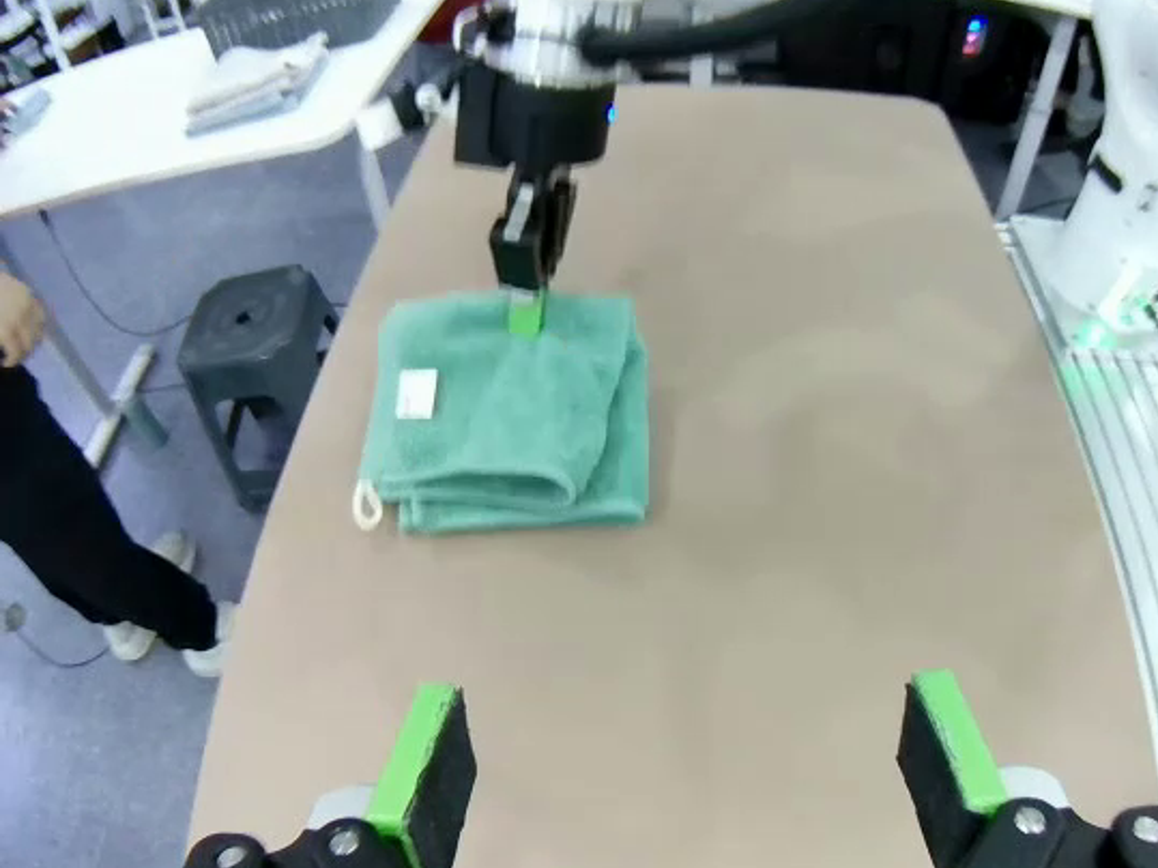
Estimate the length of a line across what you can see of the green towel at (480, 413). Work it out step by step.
Real size ≈ 19.1 cm
Edge pixels: (372, 413), (645, 413)
Apparent size = 645 - 372 = 273 px
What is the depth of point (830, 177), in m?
0.74
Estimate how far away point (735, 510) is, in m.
0.52
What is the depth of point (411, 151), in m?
2.34
